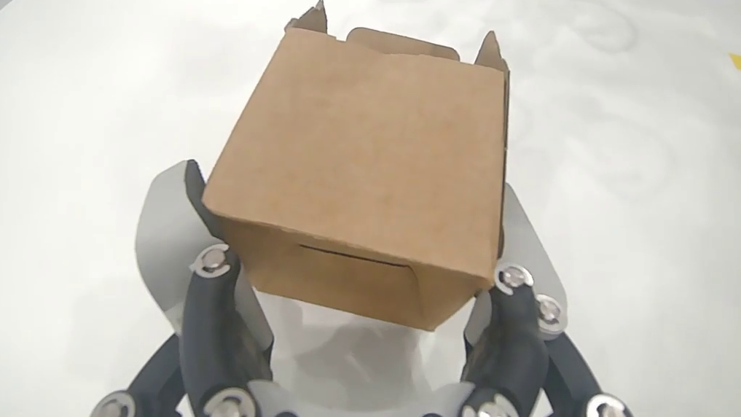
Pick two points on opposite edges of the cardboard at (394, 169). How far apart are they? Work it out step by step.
Real size ≈ 8.0 cm
Edges: (228, 139), (503, 189)
Size in the image = √((503 - 228)² + (189 - 139)²) = 280 px
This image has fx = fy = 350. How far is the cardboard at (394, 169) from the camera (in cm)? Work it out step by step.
Distance from the camera = focal length · real size / size in the image = 350 · 8.0 / 280 = 10.0 cm
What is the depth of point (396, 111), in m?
0.111
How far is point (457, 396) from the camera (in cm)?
6.1
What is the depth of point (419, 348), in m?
0.144
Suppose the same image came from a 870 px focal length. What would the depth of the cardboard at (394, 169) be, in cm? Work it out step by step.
Distance from the camera = focal length · real size / size in the image = 870 · 8.0 / 280 = 24.9 cm
